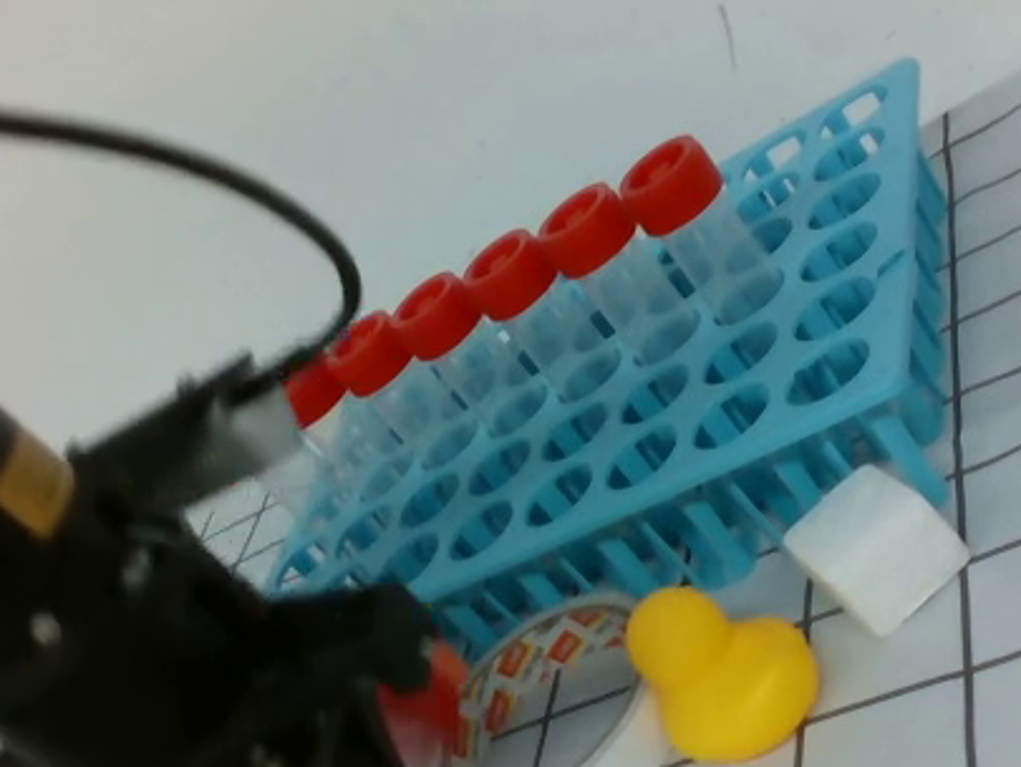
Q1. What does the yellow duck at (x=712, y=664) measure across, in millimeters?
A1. Around 42 millimeters across.

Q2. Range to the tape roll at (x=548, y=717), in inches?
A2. Somewhere near 18.2 inches.

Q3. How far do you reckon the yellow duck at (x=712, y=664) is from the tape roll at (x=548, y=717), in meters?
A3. That's roughly 0.081 meters.

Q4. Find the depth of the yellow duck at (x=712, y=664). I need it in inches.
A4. Close to 15.5 inches.

